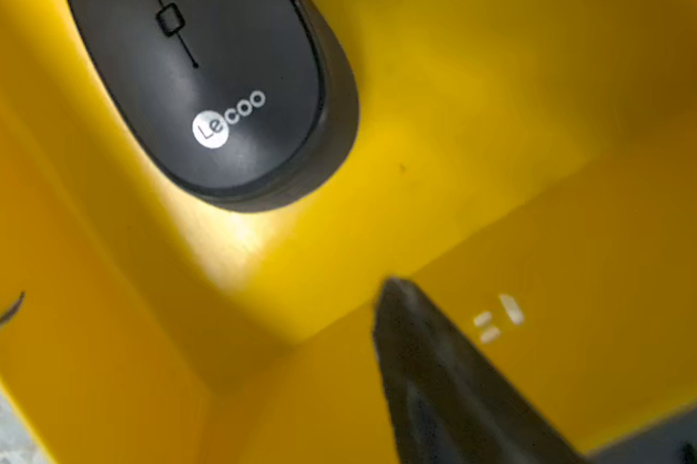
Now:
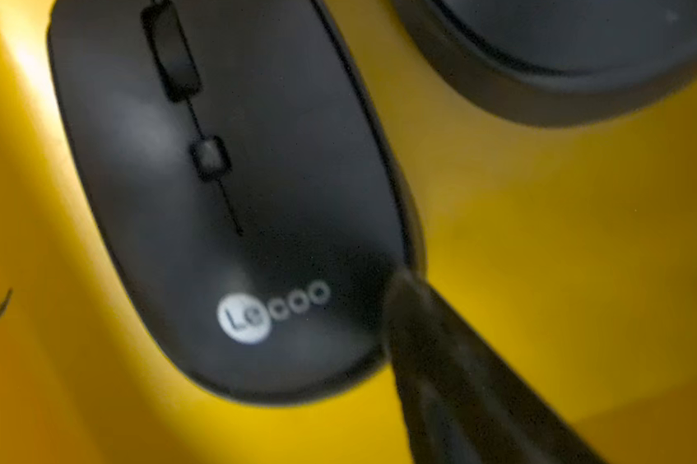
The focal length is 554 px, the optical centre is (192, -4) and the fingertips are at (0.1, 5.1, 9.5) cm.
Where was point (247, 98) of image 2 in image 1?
out of view
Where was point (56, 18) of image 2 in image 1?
out of view
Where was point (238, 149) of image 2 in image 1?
[188, 9]
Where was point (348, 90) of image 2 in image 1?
out of view
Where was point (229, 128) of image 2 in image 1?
out of view
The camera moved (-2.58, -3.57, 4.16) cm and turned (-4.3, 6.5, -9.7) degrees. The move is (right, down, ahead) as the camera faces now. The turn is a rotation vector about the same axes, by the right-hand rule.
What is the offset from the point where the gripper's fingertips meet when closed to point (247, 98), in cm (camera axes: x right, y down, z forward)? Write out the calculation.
Same point in image 1: out of view, so can't triangulate
Estimated depth ≈ 9.9 cm
Right of the camera = (x - centre x) × depth / focal length = (247 - 192) × 9.9 / 554 = 1.0 cm
Down from the camera = (y - centre y) × depth / focal length = (98 - (-4)) × 9.9 / 554 = 1.8 cm
Offset = (right, down, depth) - fingertips = (1.0, 1.8, 9.9) - (0.1, 5.1, 9.5) = (0.9, -3.3, 0.4) cm
Is that point where the fingertips would close? no
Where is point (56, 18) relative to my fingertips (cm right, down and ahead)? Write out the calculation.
Same point in image 1: out of view, so can't triangulate
Estimated depth ≈ 11.0 cm
Right of the camera = (x - centre x) × depth / focal length = (56 - 192) × 11.0 / 554 = -2.7 cm
Down from the camera = (y - centre y) × depth / focal length = (18 - (-4)) × 11.0 / 554 = 0.4 cm
Offset = (right, down, depth) - fingertips = (-2.7, 0.4, 11.0) - (0.1, 5.1, 9.5) = (-2.8, -4.7, 1.5) cm
Is that point where the fingertips would close? no
